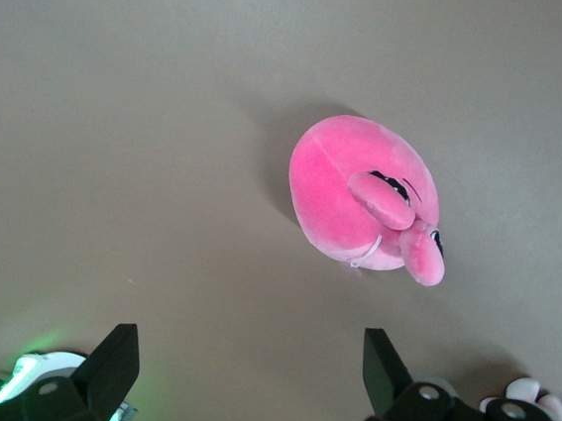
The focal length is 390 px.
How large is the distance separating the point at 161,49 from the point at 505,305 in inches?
22.31

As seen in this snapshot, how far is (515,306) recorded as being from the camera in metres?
0.53

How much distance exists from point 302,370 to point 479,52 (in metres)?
0.49

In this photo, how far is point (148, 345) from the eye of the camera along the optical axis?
58.7 cm

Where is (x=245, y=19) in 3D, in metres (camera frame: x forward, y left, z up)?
(0.448, 0.042, 0.226)

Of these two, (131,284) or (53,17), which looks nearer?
(53,17)

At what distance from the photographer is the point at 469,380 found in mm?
571

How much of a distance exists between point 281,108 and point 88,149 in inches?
10.34

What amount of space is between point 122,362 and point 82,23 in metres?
0.47

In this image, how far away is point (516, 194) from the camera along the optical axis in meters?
0.49

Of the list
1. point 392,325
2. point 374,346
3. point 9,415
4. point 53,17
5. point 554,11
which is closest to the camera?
point 9,415

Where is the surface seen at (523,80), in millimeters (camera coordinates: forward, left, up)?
(449, -285, 152)

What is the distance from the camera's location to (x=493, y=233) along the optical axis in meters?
0.50

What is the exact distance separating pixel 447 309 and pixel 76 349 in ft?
1.84

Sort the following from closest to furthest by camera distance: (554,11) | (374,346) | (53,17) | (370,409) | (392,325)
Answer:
(374,346)
(554,11)
(53,17)
(392,325)
(370,409)

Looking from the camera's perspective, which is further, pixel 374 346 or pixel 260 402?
pixel 260 402

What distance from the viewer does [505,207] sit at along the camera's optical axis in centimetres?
49.4

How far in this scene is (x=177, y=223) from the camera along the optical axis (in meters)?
0.53

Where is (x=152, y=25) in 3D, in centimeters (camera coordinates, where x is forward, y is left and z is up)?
(45.6, 15.6, 22.4)

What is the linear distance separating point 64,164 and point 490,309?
617 millimetres

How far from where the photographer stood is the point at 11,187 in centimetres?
52.7

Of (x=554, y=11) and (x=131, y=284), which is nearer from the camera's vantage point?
(x=554, y=11)

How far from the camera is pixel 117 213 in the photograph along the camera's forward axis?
0.53m
